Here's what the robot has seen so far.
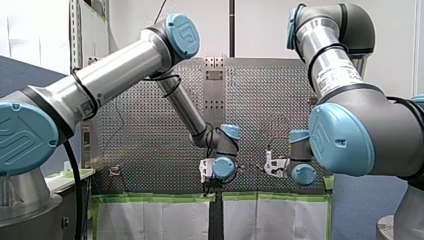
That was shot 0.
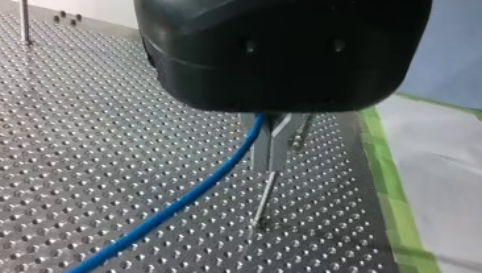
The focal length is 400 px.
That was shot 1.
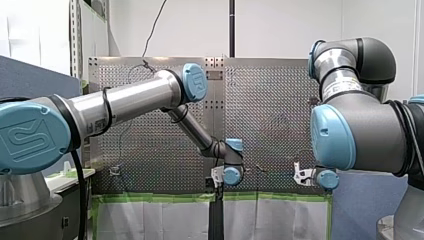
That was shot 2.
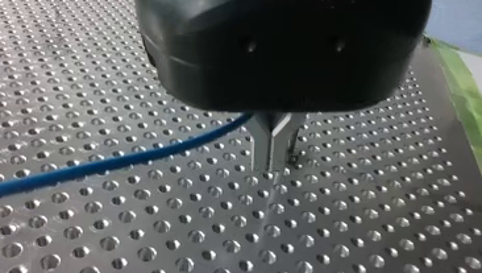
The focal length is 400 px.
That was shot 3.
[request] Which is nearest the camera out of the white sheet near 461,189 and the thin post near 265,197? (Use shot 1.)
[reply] the thin post
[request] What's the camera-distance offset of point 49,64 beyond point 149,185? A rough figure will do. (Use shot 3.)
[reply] about 0.11 meters
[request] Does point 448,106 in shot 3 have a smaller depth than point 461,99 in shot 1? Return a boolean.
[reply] true
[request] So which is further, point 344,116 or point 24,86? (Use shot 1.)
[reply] point 344,116
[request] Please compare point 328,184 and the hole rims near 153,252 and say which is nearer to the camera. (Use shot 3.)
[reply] the hole rims near 153,252
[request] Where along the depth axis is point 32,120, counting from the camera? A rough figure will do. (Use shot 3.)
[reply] about 0.28 meters
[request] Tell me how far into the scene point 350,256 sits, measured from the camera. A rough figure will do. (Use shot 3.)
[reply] about 0.23 meters
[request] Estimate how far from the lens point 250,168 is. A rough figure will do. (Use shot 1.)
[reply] about 0.50 meters
